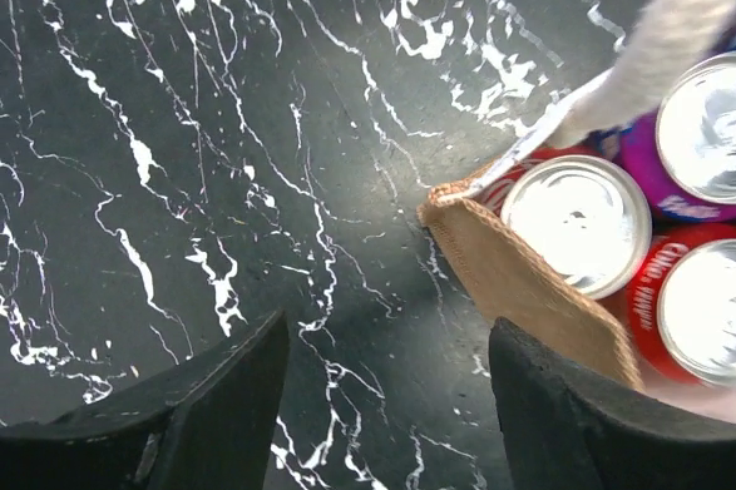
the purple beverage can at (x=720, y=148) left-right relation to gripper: right
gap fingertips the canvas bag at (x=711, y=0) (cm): 13.4
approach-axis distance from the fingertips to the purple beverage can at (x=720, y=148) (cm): 6.3
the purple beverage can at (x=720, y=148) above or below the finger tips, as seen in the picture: above
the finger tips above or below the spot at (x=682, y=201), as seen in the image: below
